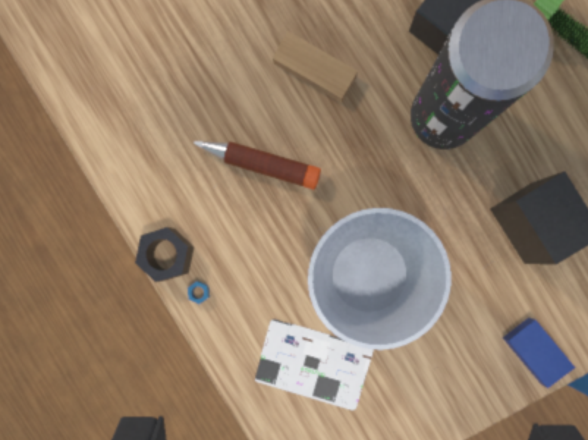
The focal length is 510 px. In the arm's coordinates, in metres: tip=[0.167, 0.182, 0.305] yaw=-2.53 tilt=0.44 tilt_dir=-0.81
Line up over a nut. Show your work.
Nut: pixel (192, 295)
Spot straight below the gripper: (334, 324)
Error right in the picture ≈ -0.113 m
Error up in the picture ≈ 0.012 m
Picture right, in the arm's axes = (cos(yaw), sin(yaw)) = (cos(-2.53), sin(-2.53)) = (-0.819, -0.574)
Picture up, in the arm's axes = (-sin(yaw), cos(yaw)) = (0.574, -0.819)
Move = error right · picture right + error up · picture up = -0.113 · (-0.819, -0.574) + 0.012 · (0.574, -0.819) = (0.099, 0.055) m
Target = tip + move = (0.167, 0.182) + (0.099, 0.055) = (0.266, 0.237) m
Distance to move = √(0.099² + 0.055²) = 0.113 m
Lined up to begin with (within 0.02 m)? 0.113 ≥ 0.02, so no
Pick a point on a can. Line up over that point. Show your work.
Can: pixel (481, 71)
Spot straight below the gripper: (334, 324)
Error right in the picture ≈ 0.071 m
Error up in the picture ≈ 0.142 m
Picture right, in the arm's axes = (cos(yaw), sin(yaw)) = (cos(-2.53), sin(-2.53)) = (-0.819, -0.574)
Picture up, in the arm's axes = (-sin(yaw), cos(yaw)) = (0.574, -0.819)
Move = error right · picture right + error up · picture up = 0.071 · (-0.819, -0.574) + 0.142 · (0.574, -0.819) = (0.023, -0.157) m
Target = tip + move = (0.167, 0.182) + (0.023, -0.157) = (0.190, 0.025) m
Distance to move = √(0.023² + (-0.157)²) = 0.159 m
Lined up to begin with (within 0.02 m)? 0.159 ≥ 0.02, so no
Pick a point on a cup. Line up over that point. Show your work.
Cup: pixel (379, 279)
Spot straight below the gripper: (334, 324)
Error right in the picture ≈ 0.035 m
Error up in the picture ≈ 0.028 m
Picture right, in the arm's axes = (cos(yaw), sin(yaw)) = (cos(-2.53), sin(-2.53)) = (-0.819, -0.574)
Picture up, in the arm's axes = (-sin(yaw), cos(yaw)) = (0.574, -0.819)
Move = error right · picture right + error up · picture up = 0.035 · (-0.819, -0.574) + 0.028 · (0.574, -0.819) = (-0.013, -0.043) m
Target = tip + move = (0.167, 0.182) + (-0.013, -0.043) = (0.154, 0.139) m
Distance to move = √((-0.013)² + (-0.043)²) = 0.045 m
Lined up to begin with (within 0.02 m)? 0.045 ≥ 0.02, so no
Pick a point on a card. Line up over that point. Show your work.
Card: pixel (313, 364)
Spot straight below the gripper: (334, 324)
Error right in the picture ≈ -0.015 m
Error up in the picture ≈ -0.043 m
Picture right, in the arm's axes = (cos(yaw), sin(yaw)) = (cos(-2.53), sin(-2.53)) = (-0.819, -0.574)
Picture up, in the arm's axes = (-sin(yaw), cos(yaw)) = (0.574, -0.819)
Move = error right · picture right + error up · picture up = -0.015 · (-0.819, -0.574) + (-0.043) · (0.574, -0.819) = (-0.012, 0.044) m
Target = tip + move = (0.167, 0.182) + (-0.012, 0.044) = (0.155, 0.226) m
Distance to move = √((-0.012)² + 0.044²) = 0.046 m
Lined up to begin with (within 0.02 m)? 0.046 ≥ 0.02, so no
